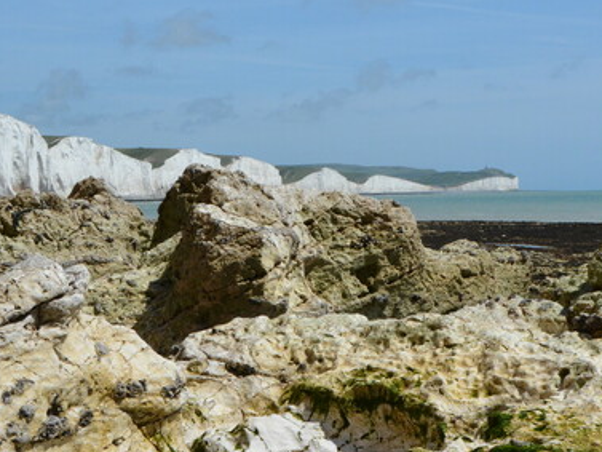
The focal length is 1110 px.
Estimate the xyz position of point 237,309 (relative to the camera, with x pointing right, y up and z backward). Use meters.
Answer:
(-0.65, -0.85, -11.33)

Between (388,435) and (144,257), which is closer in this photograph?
(388,435)

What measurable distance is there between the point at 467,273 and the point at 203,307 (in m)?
4.02

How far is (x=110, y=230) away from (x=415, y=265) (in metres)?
5.79

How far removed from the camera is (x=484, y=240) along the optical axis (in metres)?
49.6

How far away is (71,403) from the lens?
670 centimetres

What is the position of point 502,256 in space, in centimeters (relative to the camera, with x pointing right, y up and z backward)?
(331, -50, -1818)

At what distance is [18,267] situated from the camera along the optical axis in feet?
24.3

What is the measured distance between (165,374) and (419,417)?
5.65ft

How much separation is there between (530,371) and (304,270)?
532 centimetres

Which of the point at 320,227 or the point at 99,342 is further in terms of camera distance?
the point at 320,227

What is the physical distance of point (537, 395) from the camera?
739 centimetres

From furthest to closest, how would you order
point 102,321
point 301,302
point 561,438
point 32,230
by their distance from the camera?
1. point 32,230
2. point 301,302
3. point 102,321
4. point 561,438

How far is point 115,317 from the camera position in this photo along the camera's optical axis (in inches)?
473

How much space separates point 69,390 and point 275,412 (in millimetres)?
1891

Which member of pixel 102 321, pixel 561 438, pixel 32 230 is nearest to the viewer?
pixel 561 438

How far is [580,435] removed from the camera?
643 centimetres

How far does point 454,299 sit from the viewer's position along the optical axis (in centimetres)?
1331

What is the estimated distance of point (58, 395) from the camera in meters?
6.65

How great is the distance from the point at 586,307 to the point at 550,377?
3.48 feet

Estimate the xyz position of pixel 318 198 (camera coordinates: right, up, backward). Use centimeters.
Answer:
(23, 36, -1457)

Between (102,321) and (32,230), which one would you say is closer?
(102,321)

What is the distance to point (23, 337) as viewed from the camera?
6880mm
